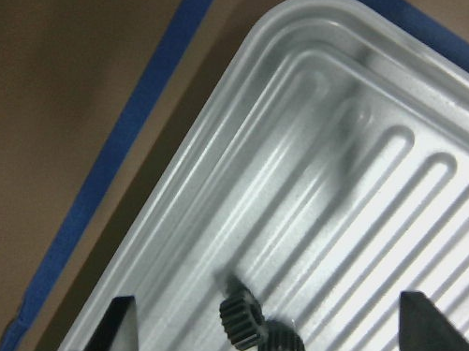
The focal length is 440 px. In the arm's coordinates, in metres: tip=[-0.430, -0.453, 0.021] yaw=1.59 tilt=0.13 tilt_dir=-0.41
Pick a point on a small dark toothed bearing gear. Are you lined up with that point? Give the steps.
Small dark toothed bearing gear: pixel (241, 311)
Where the gripper would land: (264, 267)
Offset right in the image ≈ -0.010 m
Offset up in the image ≈ -0.014 m
Image right, in the arm's axes = (cos(yaw), sin(yaw)) = (cos(1.59), sin(1.59)) = (-0.019, 1.000)
Image up, in the arm's axes = (-sin(yaw), cos(yaw)) = (-1.000, -0.019)
Move = offset right × image right + offset up × image up = -0.010 × (-0.019, 1.000) + (-0.014) × (-1.000, -0.019) = (0.014, -0.010) m
Target = tip + move = (-0.430, -0.453) + (0.014, -0.010) = (-0.416, -0.463) m
Length of the move = √(0.014² + (-0.010)²) = 0.017 m
Lined up (within 0.02 m)? 0.017 < 0.02, so yes
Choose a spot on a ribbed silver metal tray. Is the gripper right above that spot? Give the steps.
Ribbed silver metal tray: pixel (348, 172)
Where the gripper would land: (264, 267)
Offset right in the image ≈ 0.033 m
Offset up in the image ≈ 0.042 m
Image right, in the arm's axes = (cos(yaw), sin(yaw)) = (cos(1.59), sin(1.59)) = (-0.019, 1.000)
Image up, in the arm's axes = (-sin(yaw), cos(yaw)) = (-1.000, -0.019)
Move = offset right × image right + offset up × image up = 0.033 × (-0.019, 1.000) + 0.042 × (-1.000, -0.019) = (-0.043, 0.032) m
Target = tip + move = (-0.430, -0.453) + (-0.043, 0.032) = (-0.473, -0.421) m
Length of the move = √((-0.043)² + 0.032²) = 0.054 m
Lined up (within 0.02 m)? 0.054 ≥ 0.02, so no
